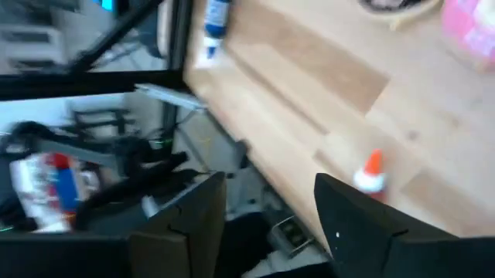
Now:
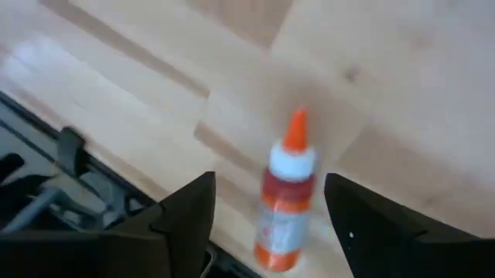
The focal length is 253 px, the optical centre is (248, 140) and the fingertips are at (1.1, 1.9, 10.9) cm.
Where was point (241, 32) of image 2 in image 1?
[351, 104]
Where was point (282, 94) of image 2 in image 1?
[370, 141]
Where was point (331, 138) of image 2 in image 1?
[398, 171]
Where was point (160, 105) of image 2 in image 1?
[297, 136]
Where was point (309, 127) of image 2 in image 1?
[382, 161]
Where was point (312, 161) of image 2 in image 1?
[382, 183]
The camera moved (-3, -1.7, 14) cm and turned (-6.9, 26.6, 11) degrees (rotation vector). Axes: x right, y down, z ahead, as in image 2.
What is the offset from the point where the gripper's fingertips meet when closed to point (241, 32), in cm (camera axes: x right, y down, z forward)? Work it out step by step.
In image 1: (351, 104)
Lens distortion: small
Without the rotation = (351, 104) rotated by (6.9, -26.6, -11) degrees = (219, 68)
Disparity in y = 68 − 32 = 36 px
Pixels from centre = 68 − 140 = -72 px
Depth = (focal length × move down − pixels from centre × move ahead) / disparity = (253 × (-1.7) − (-72) × 14) / 36 = (-430.1 − (-1008)) / 36 = 577.9 / 36 = 16.1 cm
Right of the camera = (x − centre x) × depth / focal length = (241 − 248) × 16.1 / 253 = -0.4 cm
Down from the camera = (y − centre y) × depth / focal length = (32 − 140) × 16.1 / 253 = -6.9 cm
Offset = (right, down, depth) − fingertips = (-0.4, -6.9, 16.1) − (1.1, 1.9, 10.9) = (-1.5, -8.8, 5.2) cm
Between the fingers? no
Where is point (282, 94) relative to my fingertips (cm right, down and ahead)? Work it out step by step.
In image 1: (370, 141)
Lens distortion: small
Without the rotation = (370, 141) rotated by (6.9, -26.6, -11) degrees = (241, 101)
Disparity in x = 241 − 282 = -41 px
Pixels from centre = 241 − 248 = -7 px
Depth = (focal length × move right − pixels from centre × move ahead) / disparity = (253 × (-3) − (-7) × 14) / (-41) = (-759 − (-98)) / (-41) = -661 / (-41) = 16.1 cm
Right of the camera = (x − centre x) × depth / focal length = (282 − 248) × 16.1 / 253 = 2.2 cm
Down from the camera = (y − centre y) × depth / focal length = (94 − 140) × 16.1 / 253 = -2.9 cm
Offset = (right, down, depth) − fingertips = (2.2, -2.9, 16.1) − (1.1, 1.9, 10.9) = (1.1, -4.8, 5.2) cm
Between the fingers? no
